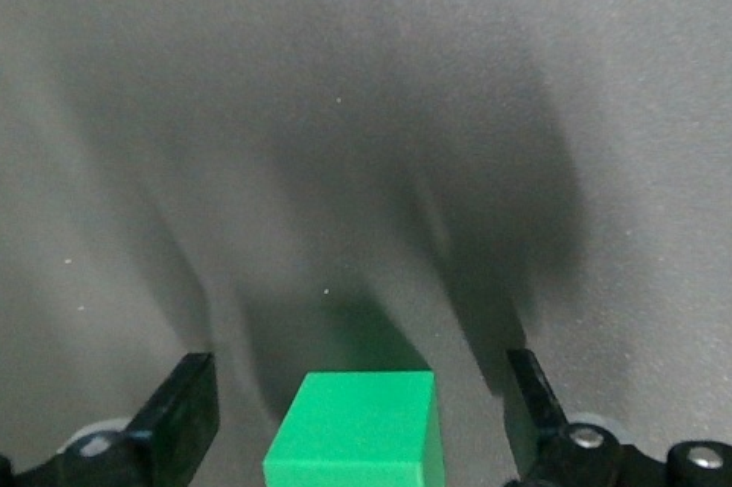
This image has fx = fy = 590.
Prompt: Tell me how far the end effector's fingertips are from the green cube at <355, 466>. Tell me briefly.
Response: 42 millimetres from the fingertips.

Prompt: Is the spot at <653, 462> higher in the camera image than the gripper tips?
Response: No.

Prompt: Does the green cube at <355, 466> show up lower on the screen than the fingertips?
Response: Yes.

